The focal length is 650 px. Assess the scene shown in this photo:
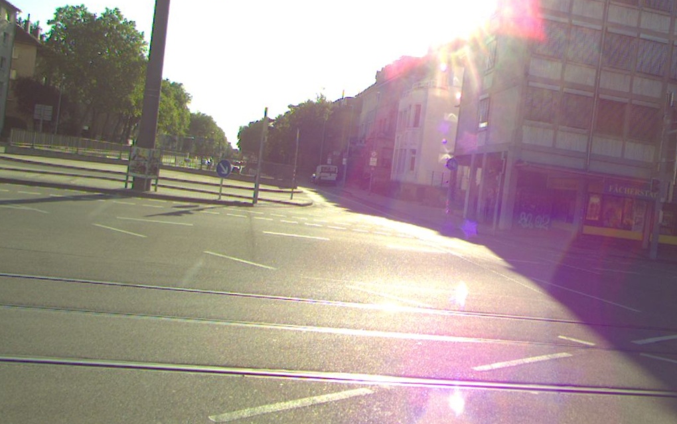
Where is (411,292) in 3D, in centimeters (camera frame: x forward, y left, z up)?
(964, -109, -115)

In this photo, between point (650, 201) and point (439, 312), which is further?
point (650, 201)

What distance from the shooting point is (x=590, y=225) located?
2998cm

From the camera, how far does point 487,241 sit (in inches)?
943

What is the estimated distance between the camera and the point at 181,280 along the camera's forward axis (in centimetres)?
881

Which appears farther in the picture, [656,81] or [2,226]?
[656,81]

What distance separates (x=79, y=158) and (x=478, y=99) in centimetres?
2551

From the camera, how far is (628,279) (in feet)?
51.2

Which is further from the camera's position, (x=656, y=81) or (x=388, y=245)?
(x=656, y=81)

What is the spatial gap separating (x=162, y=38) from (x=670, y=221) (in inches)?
977

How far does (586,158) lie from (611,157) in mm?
1346

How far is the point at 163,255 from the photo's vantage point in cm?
1058

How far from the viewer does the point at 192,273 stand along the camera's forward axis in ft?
30.6

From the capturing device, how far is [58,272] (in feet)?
27.8

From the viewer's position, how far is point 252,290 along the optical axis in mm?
8625

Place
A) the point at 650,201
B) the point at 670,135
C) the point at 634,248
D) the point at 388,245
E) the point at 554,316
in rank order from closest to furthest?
the point at 554,316
the point at 388,245
the point at 670,135
the point at 650,201
the point at 634,248

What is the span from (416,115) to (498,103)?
897 inches

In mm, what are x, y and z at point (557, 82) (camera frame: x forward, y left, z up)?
(29480, -10296, 5841)

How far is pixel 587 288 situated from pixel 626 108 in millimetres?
20227

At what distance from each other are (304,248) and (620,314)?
20.7 feet

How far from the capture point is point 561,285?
494 inches

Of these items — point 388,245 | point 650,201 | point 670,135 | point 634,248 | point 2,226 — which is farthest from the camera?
point 634,248

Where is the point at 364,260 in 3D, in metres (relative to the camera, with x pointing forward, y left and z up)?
(12.62, -0.52, -0.90)
